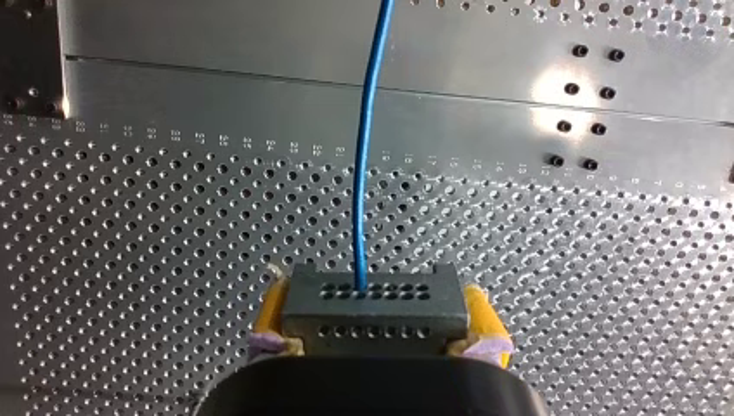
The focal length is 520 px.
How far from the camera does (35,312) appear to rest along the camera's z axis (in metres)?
0.49

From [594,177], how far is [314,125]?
248 millimetres

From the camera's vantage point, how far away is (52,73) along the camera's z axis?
42.1 centimetres

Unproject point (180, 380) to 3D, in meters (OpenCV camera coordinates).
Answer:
(-0.187, 0.156, 0.519)

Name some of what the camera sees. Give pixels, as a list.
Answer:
- dark connector (373, 304)

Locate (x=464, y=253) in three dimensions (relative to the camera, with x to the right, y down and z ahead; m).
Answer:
(0.088, 0.029, 0.479)

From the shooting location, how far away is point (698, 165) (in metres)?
0.45

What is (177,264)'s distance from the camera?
478mm

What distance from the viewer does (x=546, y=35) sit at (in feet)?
1.38

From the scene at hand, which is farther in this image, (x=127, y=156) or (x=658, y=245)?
(x=658, y=245)

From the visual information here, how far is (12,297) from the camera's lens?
486mm

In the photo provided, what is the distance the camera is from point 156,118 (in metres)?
0.44

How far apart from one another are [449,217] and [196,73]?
24.6 centimetres

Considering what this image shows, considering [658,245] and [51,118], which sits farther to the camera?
[658,245]

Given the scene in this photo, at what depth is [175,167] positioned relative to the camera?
45.2 centimetres

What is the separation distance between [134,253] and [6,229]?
0.372 ft

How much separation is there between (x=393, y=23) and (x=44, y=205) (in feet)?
1.11

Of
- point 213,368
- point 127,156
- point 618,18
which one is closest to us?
point 618,18
